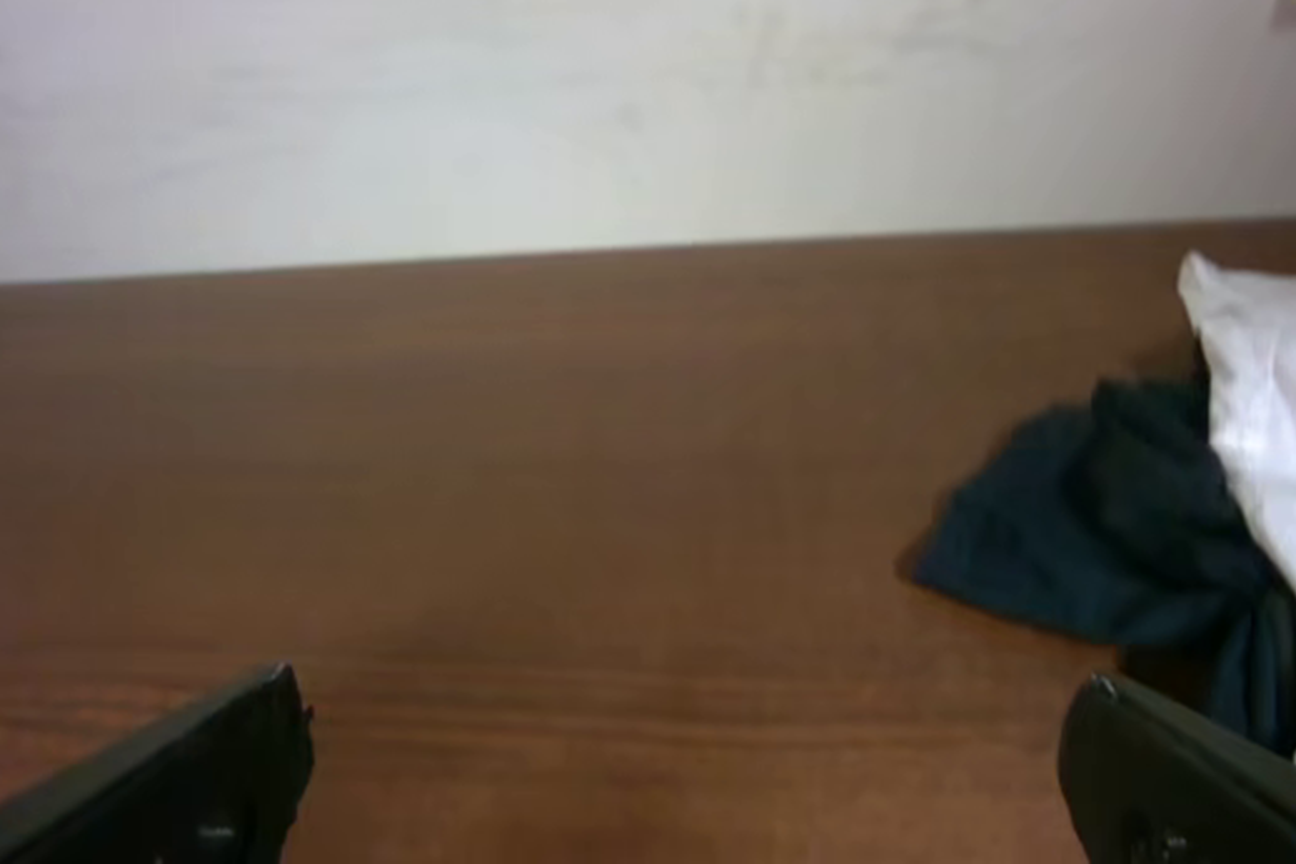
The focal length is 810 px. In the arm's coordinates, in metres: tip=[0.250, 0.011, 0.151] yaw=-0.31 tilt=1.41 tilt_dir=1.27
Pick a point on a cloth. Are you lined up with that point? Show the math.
Cloth: pixel (1087, 543)
Spot straight below the gripper: below the picture
Error right in the picture ≈ 0.146 m
Error up in the picture ≈ 0.177 m
Picture right, in the arm's axes = (cos(yaw), sin(yaw)) = (cos(-0.31), sin(-0.31)) = (0.952, -0.305)
Picture up, in the arm's axes = (-sin(yaw), cos(yaw)) = (0.305, 0.952)
Move = error right × picture right + error up × picture up = 0.146 × (0.952, -0.305) + 0.177 × (0.305, 0.952) = (0.193, 0.124) m
Target = tip + move = (0.250, 0.011) + (0.193, 0.124) = (0.443, 0.135) m
Length of the move = √(0.193² + 0.124²) = 0.229 m
Lined up (within 0.02 m)? 0.229 ≥ 0.02, so no
